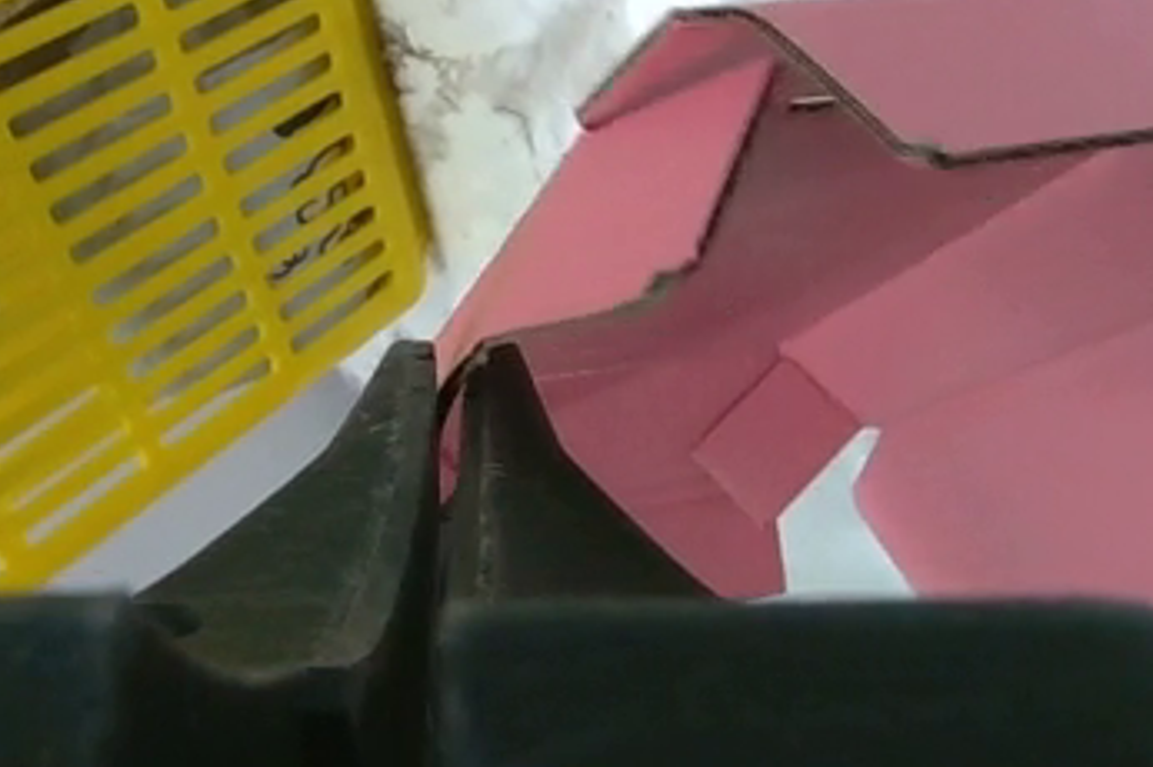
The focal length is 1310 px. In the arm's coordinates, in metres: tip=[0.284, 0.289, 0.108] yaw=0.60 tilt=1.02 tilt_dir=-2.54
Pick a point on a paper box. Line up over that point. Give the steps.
Paper box: at (1064, 245)
Going straight down, the gripper lands at: (1037, 70)
Error right in the picture ≈ 0.019 m
Error up in the picture ≈ -0.012 m
Picture right, in the arm's axes = (cos(yaw), sin(yaw)) = (cos(0.60), sin(0.60)) = (0.825, 0.565)
Picture up, in the arm's axes = (-sin(yaw), cos(yaw)) = (-0.565, 0.825)
Move = error right × picture right + error up × picture up = 0.019 × (0.825, 0.565) + (-0.012) × (-0.565, 0.825) = (0.022, 0.001) m
Goal = tip + move = (0.284, 0.289) + (0.022, 0.001) = (0.306, 0.290) m
Distance to move = √(0.022² + 0.001²) = 0.022 m
Lined up already (within 0.02 m)? 0.022 ≥ 0.02, so no
